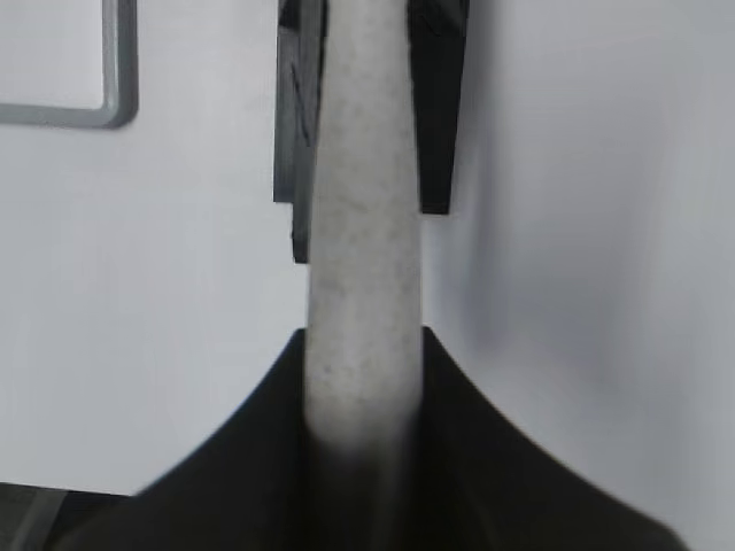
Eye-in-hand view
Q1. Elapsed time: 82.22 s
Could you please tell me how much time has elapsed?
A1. The elapsed time is 82.22 s.

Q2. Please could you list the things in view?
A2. Long pale speckled object, black gripper-like parts, white surface, grey rounded-corner frame

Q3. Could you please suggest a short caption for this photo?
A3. Pale rod-like object above a white surface

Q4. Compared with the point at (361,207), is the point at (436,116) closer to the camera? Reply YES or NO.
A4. NO

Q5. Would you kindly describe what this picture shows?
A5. A long, pale, speckled object runs down the middle of the view in front of dark gripper-like parts, with a plain white surface behind it.

